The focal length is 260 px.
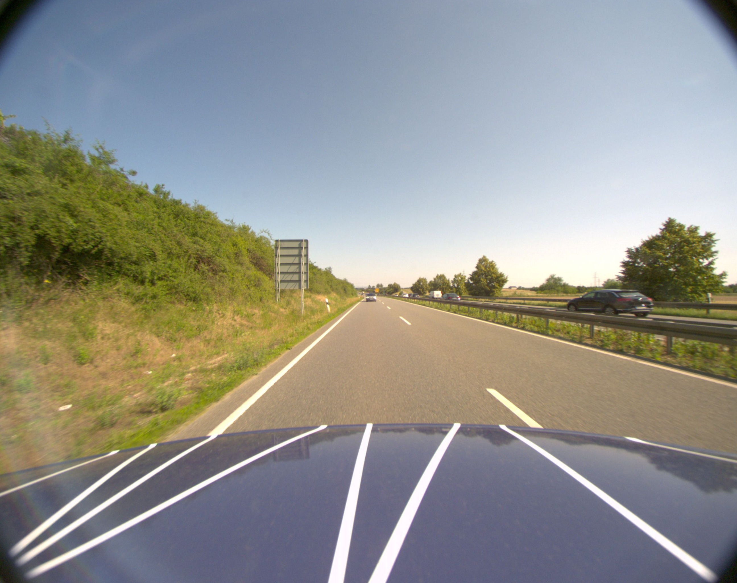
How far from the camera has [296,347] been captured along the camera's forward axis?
800 centimetres

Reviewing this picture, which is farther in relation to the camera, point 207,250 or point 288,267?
point 288,267

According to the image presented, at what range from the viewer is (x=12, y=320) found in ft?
15.8

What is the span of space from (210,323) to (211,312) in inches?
27.2

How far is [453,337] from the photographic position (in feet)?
30.2

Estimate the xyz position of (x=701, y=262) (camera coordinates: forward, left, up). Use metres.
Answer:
(17.96, -22.99, 2.22)

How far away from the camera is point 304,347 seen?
817 cm

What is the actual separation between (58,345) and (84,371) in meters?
0.84

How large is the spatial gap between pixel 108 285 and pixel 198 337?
298cm

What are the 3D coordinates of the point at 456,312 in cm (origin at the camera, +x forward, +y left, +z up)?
(1833, -613, -132)

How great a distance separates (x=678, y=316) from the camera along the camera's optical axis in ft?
36.6

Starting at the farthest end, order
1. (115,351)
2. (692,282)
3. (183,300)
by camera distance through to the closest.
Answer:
1. (692,282)
2. (183,300)
3. (115,351)

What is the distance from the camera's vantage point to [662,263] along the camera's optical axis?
711 inches

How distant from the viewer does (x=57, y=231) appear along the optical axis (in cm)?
556

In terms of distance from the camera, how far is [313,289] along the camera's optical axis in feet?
104

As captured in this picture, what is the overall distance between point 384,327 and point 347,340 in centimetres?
313

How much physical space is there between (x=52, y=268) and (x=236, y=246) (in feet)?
30.4

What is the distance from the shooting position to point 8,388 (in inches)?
159

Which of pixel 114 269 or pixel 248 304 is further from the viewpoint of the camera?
pixel 248 304

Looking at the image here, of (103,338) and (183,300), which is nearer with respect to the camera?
(103,338)

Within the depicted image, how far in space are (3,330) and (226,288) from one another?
26.5 ft

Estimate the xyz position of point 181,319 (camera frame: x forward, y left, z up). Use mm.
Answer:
(8906, 6485, -864)

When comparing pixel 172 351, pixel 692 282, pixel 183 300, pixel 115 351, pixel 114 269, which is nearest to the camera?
pixel 115 351
